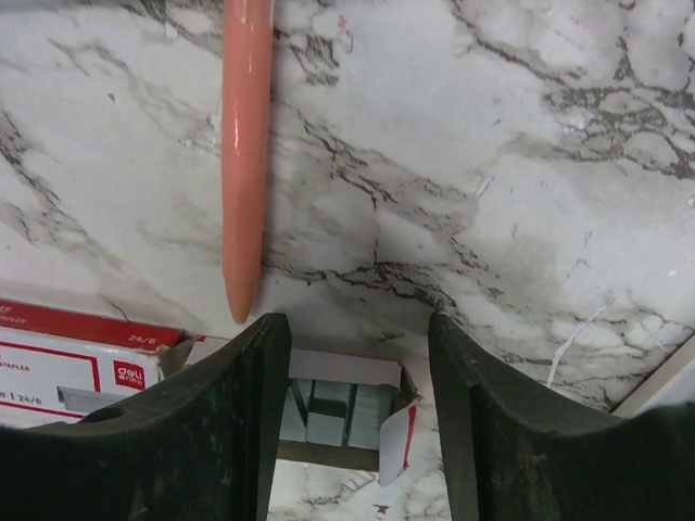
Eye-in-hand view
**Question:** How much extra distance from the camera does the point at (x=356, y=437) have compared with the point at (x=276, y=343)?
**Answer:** by 2.4 centimeters

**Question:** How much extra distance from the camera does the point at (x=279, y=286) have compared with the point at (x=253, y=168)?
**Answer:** by 2.4 centimeters

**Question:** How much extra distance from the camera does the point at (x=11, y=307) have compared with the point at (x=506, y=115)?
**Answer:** by 3.3 centimeters

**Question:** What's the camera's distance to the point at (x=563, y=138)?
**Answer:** It's 12.2 centimeters away.

